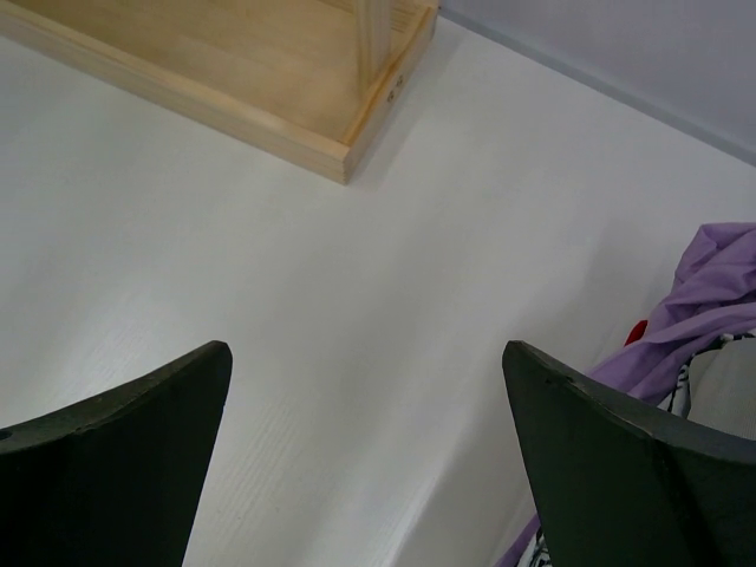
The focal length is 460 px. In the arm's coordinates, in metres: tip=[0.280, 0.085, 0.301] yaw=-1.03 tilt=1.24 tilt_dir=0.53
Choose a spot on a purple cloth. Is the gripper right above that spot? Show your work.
Purple cloth: pixel (710, 304)
Where the gripper would land: (358, 424)
Gap right in the picture ≈ 0.228 m
Gap up in the picture ≈ 0.063 m
Picture right, in the arm's axes = (cos(yaw), sin(yaw)) = (cos(-1.03), sin(-1.03)) = (0.515, -0.857)
Picture up, in the arm's axes = (-sin(yaw), cos(yaw)) = (0.857, 0.515)
Move = gap right × picture right + gap up × picture up = 0.228 × (0.515, -0.857) + 0.063 × (0.857, 0.515) = (0.171, -0.163) m
Goal = tip + move = (0.280, 0.085) + (0.171, -0.163) = (0.451, -0.078) m
Distance to move = √(0.171² + (-0.163)²) = 0.236 m
Lined up (within 0.02 m)? 0.236 ≥ 0.02, so no
